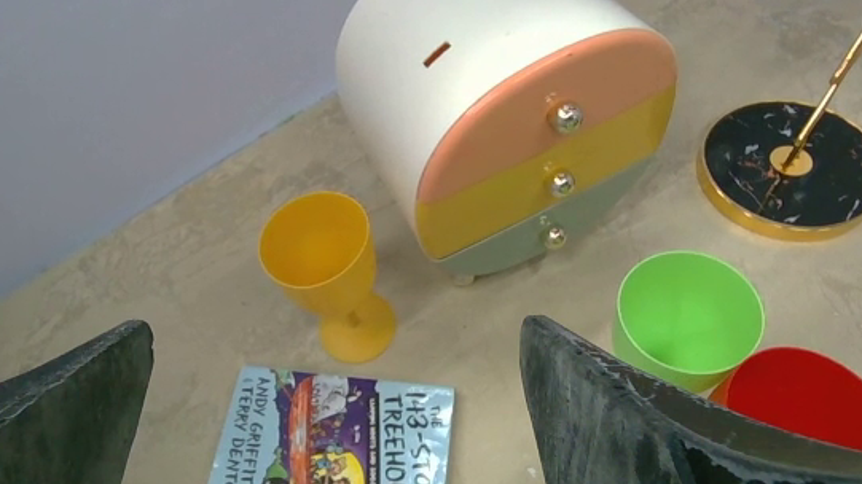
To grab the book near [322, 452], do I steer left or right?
left
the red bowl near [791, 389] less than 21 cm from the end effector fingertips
nope
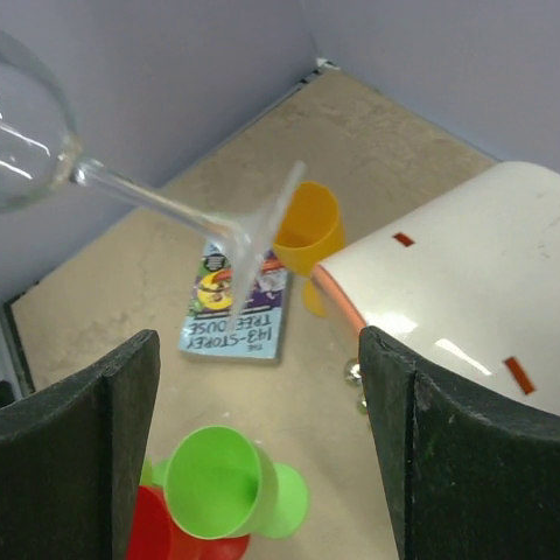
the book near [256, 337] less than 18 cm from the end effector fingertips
nope
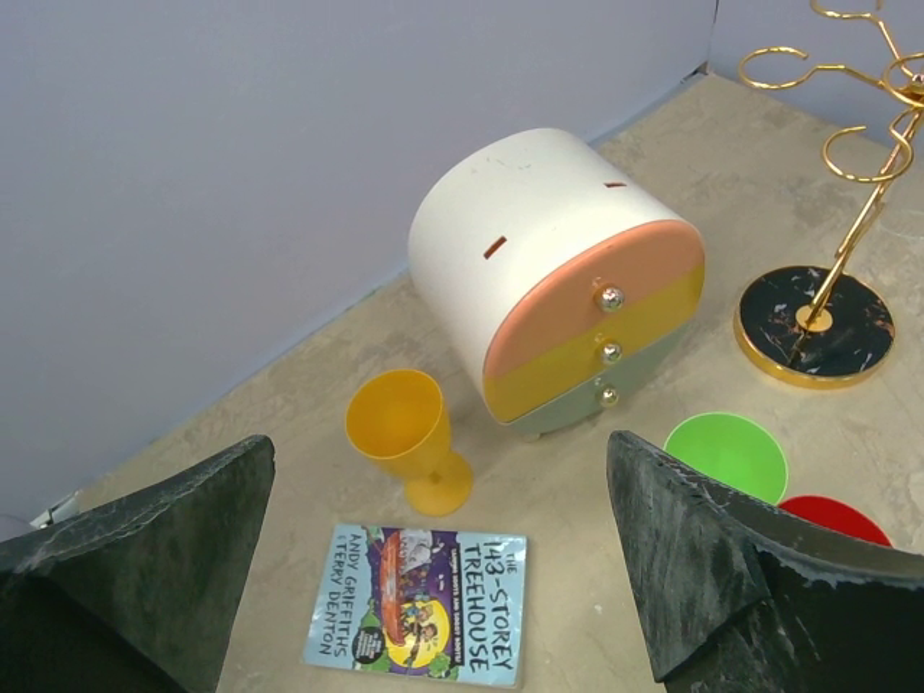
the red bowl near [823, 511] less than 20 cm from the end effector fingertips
nope
